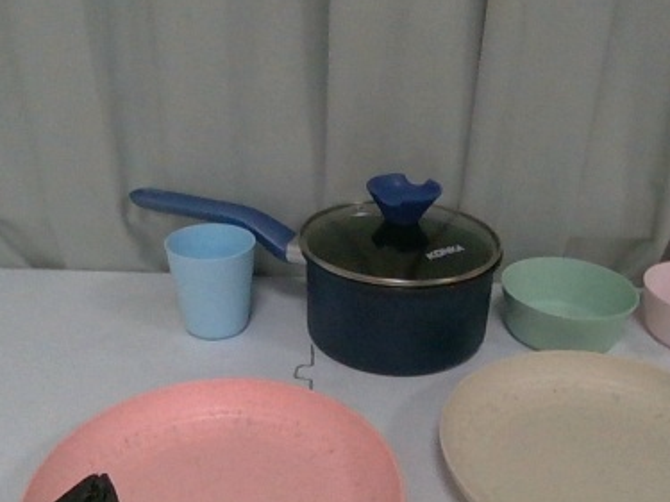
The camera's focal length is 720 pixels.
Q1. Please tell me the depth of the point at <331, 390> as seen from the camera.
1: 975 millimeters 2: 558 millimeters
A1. 2

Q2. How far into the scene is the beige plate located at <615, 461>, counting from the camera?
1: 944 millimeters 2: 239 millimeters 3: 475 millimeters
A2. 3

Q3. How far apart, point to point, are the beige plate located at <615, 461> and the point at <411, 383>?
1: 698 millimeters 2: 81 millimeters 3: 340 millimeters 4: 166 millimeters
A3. 4

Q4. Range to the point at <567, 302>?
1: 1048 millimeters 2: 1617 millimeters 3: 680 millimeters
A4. 3

